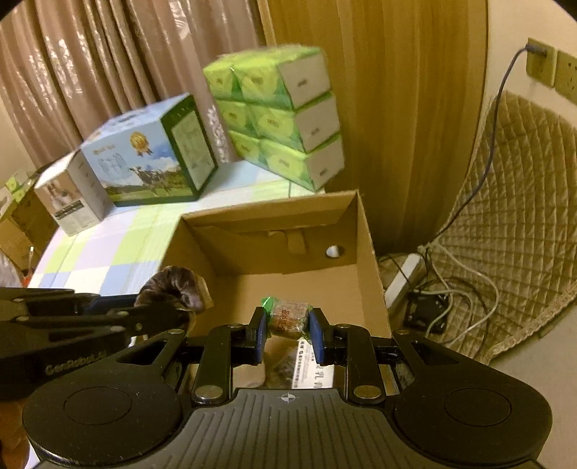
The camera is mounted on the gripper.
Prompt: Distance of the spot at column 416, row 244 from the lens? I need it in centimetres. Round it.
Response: Roughly 87cm.

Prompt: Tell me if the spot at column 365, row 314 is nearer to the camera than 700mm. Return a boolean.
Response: true

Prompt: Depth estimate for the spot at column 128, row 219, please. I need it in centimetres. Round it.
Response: Its depth is about 55cm.

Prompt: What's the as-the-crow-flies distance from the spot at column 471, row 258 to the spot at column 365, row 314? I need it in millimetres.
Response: Just about 454mm.

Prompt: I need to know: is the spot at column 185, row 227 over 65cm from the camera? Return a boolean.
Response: false

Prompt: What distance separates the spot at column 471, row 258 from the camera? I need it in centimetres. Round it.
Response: The depth is 57cm.

